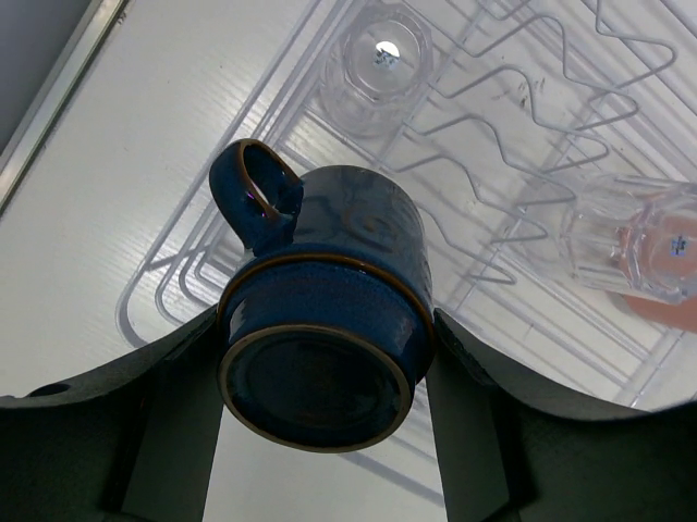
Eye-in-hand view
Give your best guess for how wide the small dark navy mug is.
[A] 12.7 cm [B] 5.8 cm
B
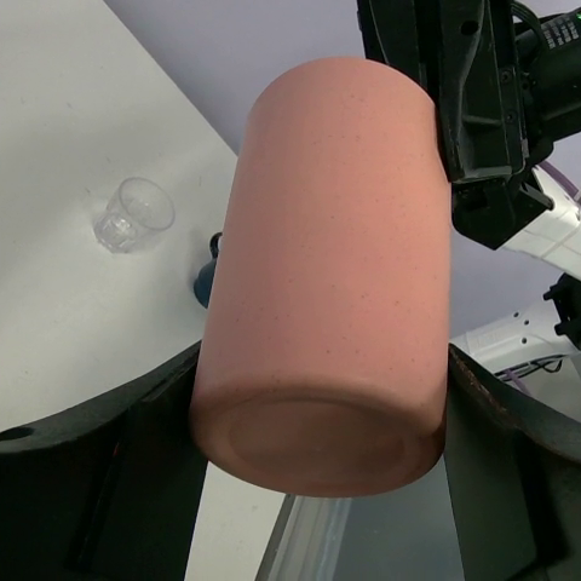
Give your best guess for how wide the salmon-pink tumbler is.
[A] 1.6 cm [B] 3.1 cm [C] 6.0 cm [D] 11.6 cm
C
